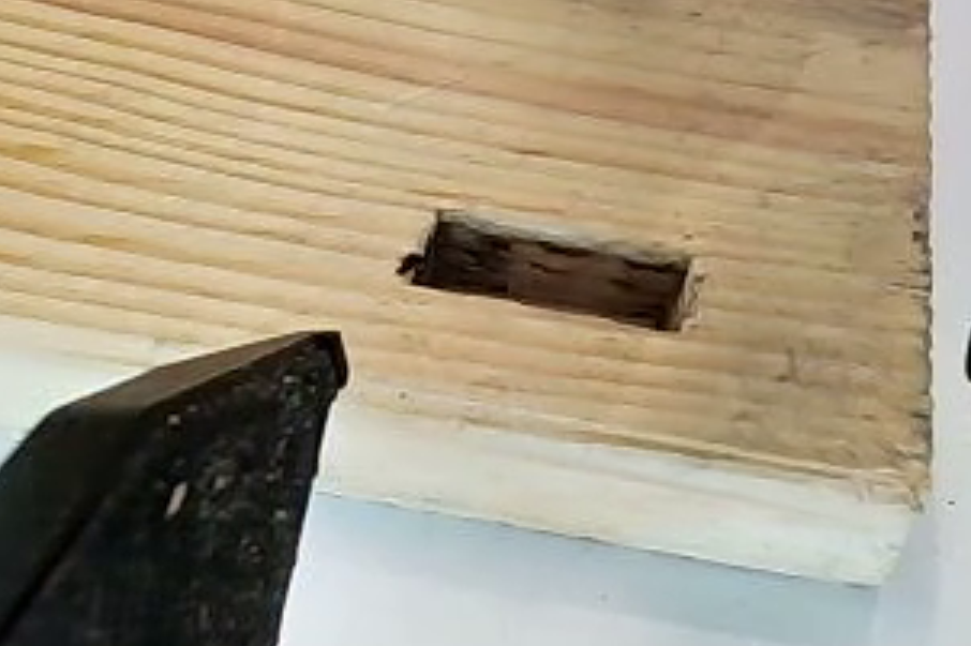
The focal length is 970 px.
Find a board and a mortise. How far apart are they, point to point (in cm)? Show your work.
Board: pixel (123, 78), depth ≈ 15.3 cm
Mortise: pixel (615, 281), depth ≈ 14.2 cm
Offset in the image plane ≈ 8.4 cm
Depth offset = 15.3 - 14.2 = 1.1 cm
Distance = sqrt(offset in the image plane^2 + depth offset^2) = sqrt(8.4^2 + 1.1^2) = 8.5 cm
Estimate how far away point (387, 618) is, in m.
0.13
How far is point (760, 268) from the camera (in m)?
0.14
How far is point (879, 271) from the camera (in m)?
0.14
